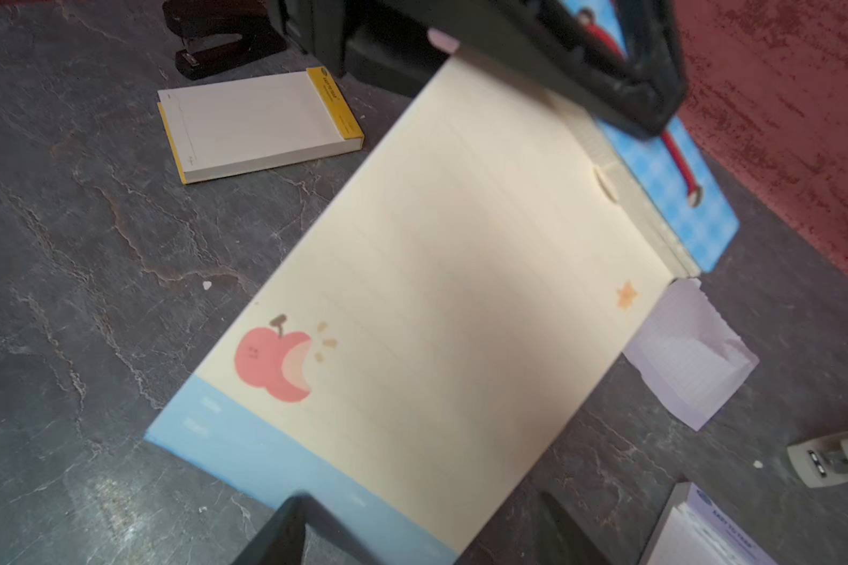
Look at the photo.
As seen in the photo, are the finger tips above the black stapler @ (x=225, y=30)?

no

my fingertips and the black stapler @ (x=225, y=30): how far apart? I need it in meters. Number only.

0.402

